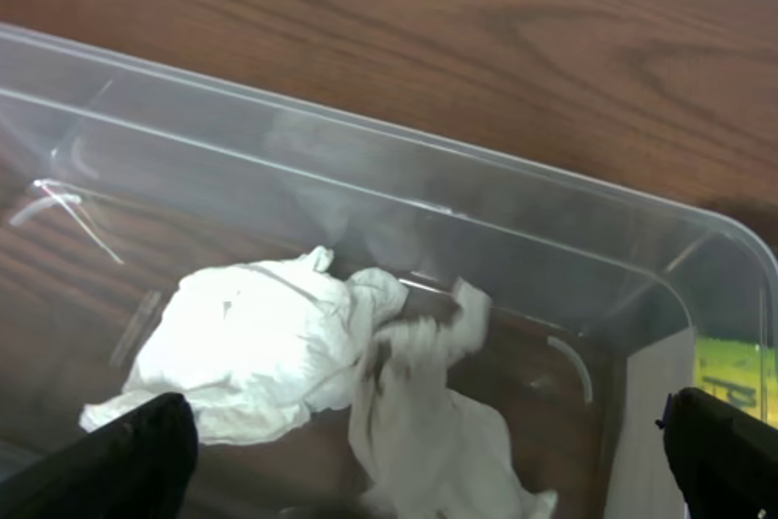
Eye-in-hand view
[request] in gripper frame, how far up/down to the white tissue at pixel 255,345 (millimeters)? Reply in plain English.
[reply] The up/down move of the end effector in its own frame that lines it up with the white tissue at pixel 255,345 is 46 mm down.
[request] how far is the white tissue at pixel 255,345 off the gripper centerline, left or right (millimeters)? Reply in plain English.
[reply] The arm's lateral step to align the jaws with the white tissue at pixel 255,345 is 63 mm to the left.
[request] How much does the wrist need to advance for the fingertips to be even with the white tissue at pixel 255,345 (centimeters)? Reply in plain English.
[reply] Moving straight along its axis, the tool tip reaches the level of the white tissue at pixel 255,345 after 8.1 cm.
